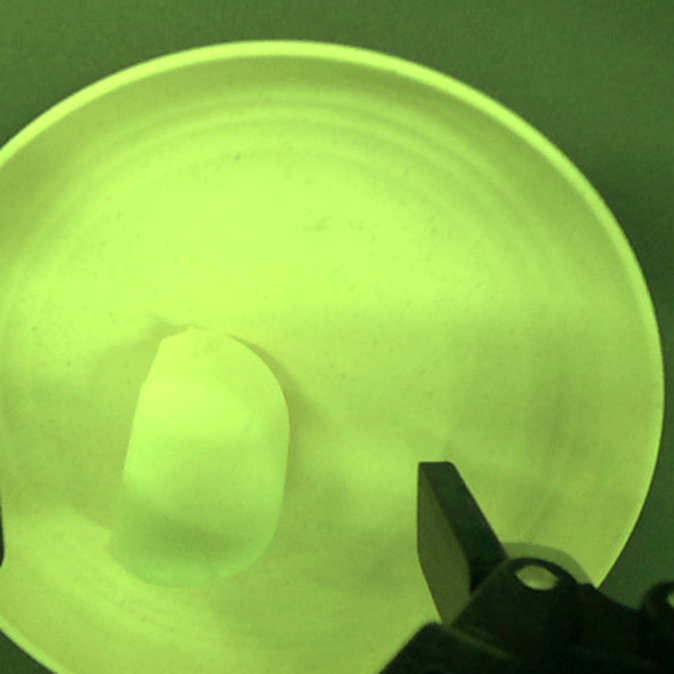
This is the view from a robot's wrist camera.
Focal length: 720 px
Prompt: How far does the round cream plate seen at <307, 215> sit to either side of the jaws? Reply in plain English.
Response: I need to move sideways to line up with the round cream plate seen at <307, 215>, and the move is 2.4 cm right.

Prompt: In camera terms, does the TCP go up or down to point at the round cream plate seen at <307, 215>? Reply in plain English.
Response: From the wrist cam's viewpoint, getting the tool on the round cream plate seen at <307, 215> means going up.

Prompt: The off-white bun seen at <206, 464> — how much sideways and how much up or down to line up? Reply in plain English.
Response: Aiming the tool tip at the off-white bun seen at <206, 464> without moving forward requires 0.3 cm left and 0.1 cm up.

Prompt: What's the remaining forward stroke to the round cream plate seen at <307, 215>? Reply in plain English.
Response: The remaining forward travel before the fingers are even with the round cream plate seen at <307, 215> is 3.7 cm.

